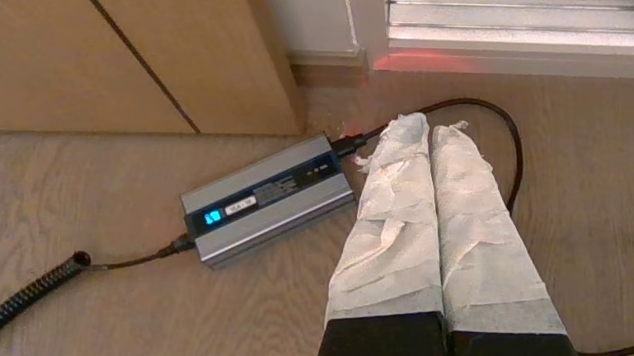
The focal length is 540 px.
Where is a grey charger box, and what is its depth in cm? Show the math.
Pixel: (270, 198)
Opposite edges: (191, 235), (340, 169)
Size in the image = √((340 - 191)² + (235 - 169)²) = 163 px
Actual size ≈ 22.3 cm
Depth = focal length × actual size / size in the image = 540 × 22.3 / 163 = 73.9 cm
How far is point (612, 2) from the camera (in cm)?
81.9
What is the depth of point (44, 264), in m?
0.794
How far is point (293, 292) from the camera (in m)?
0.748
